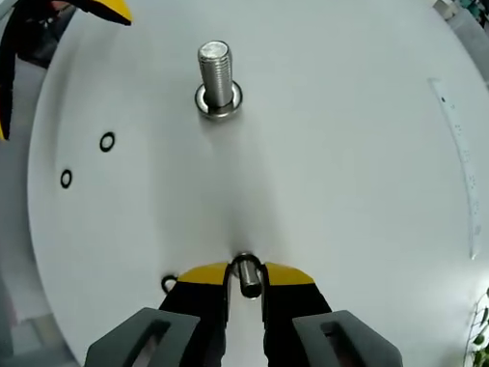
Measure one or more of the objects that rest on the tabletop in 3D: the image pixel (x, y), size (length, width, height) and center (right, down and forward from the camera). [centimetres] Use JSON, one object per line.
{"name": "silver metal bolt", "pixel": [218, 97], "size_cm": [3.4, 2.5, 6.5], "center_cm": [-1.8, -6.2, 12.5]}

